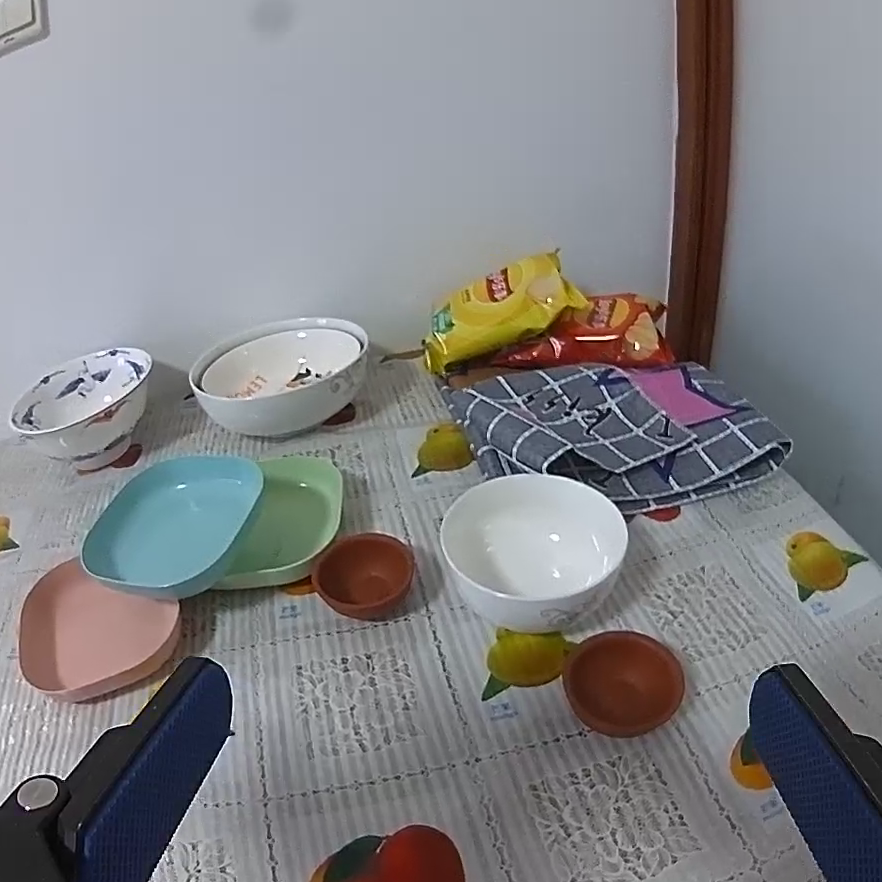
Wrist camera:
1. How far is it from the small brown dish @ x=625, y=681 over to the white bowl @ x=530, y=550?
129 millimeters
2. What depth would a depth sensor at the camera report for the green plate?
519 millimeters
3. So how far away from us is the white bowl @ x=530, y=550 in this picture?
447 millimeters
4. In the real world, how long is the yellow snack bag?
167 millimeters
